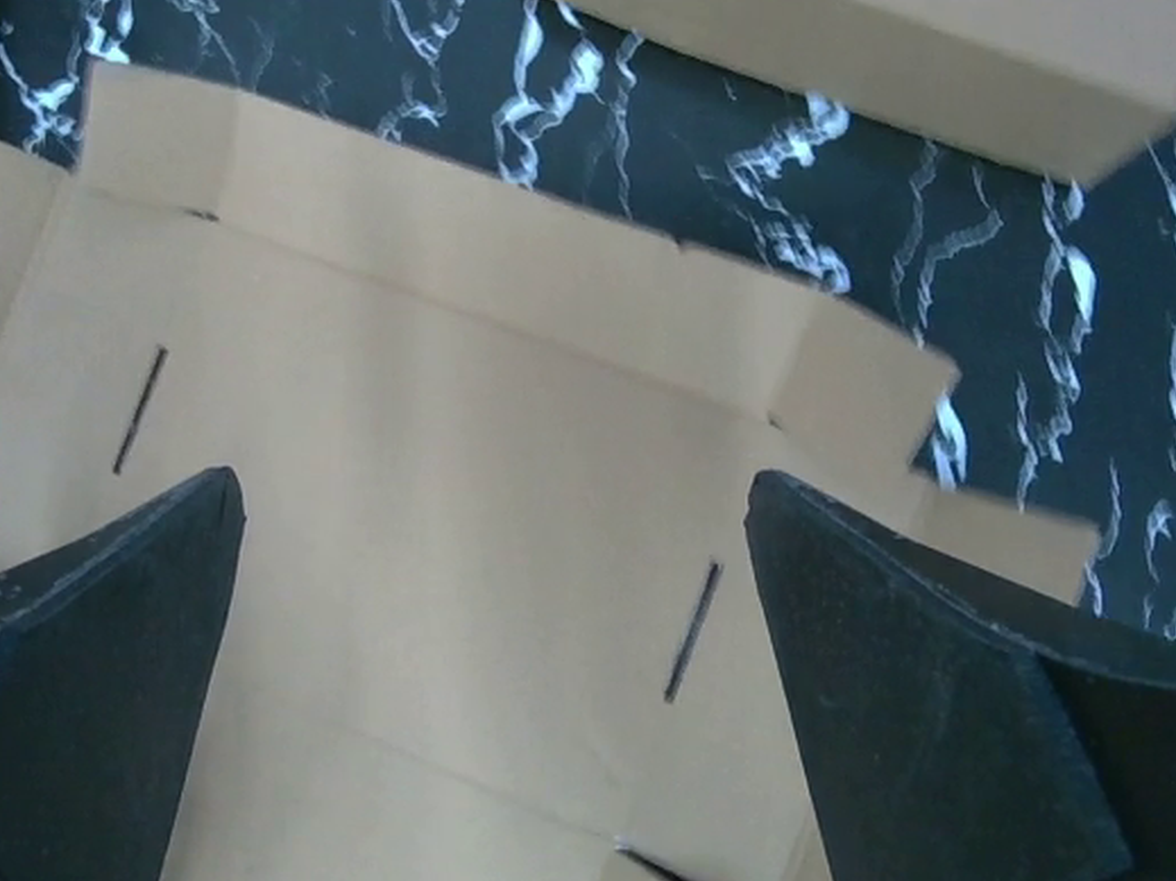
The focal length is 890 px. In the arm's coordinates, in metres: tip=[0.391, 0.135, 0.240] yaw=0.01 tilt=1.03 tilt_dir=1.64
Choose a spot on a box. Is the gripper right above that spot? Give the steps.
Box: pixel (499, 408)
Where the gripper would land: (557, 502)
Offset right in the image ≈ -0.024 m
Offset up in the image ≈ 0.039 m
Image right, in the arm's axes = (cos(yaw), sin(yaw)) = (cos(0.01), sin(0.01)) = (1.000, 0.010)
Image up, in the arm's axes = (-sin(yaw), cos(yaw)) = (-0.010, 1.000)
Move = offset right * image right + offset up * image up = -0.024 * (1.000, 0.010) + 0.039 * (-0.010, 1.000) = (-0.024, 0.039) m
Goal = tip + move = (0.391, 0.135) + (-0.024, 0.039) = (0.367, 0.174) m
Distance to move = sqrt((-0.024)^2 + 0.039^2) = 0.046 m
Lined up (within 0.02 m)? 0.046 >= 0.02, so no
